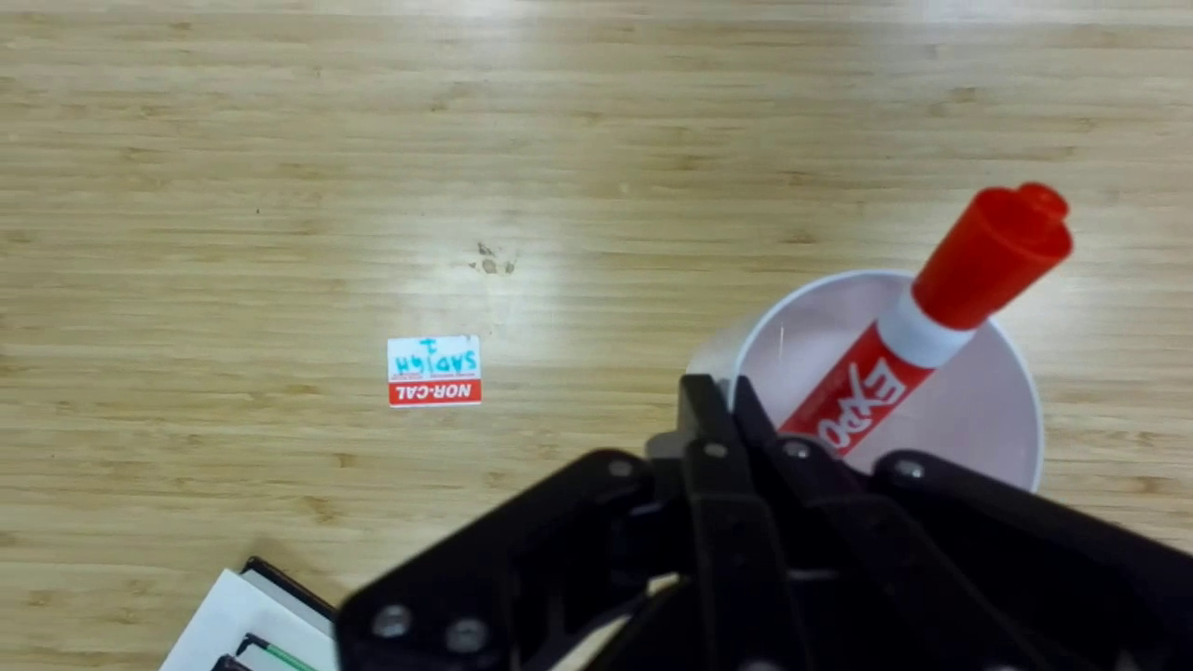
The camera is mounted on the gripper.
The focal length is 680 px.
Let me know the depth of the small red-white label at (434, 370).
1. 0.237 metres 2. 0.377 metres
2. 0.377 metres
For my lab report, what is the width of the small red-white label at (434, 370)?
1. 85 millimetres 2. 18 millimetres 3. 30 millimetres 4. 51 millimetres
4. 51 millimetres
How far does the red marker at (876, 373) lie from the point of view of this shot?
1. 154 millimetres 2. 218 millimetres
1. 154 millimetres
